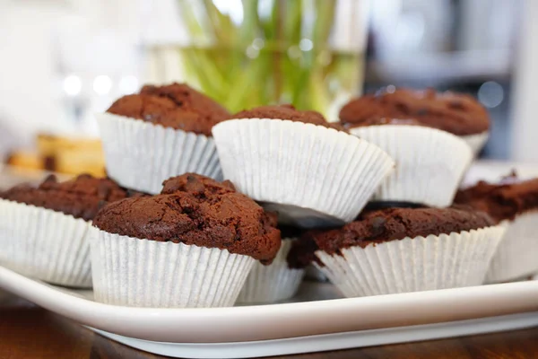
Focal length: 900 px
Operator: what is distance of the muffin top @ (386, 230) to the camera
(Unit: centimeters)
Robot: about 32.5 cm
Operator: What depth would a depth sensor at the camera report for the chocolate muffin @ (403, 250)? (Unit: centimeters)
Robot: about 32.7 cm
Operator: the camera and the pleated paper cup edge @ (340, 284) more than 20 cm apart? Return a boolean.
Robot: true
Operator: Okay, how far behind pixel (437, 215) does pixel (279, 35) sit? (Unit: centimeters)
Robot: about 17.1 cm
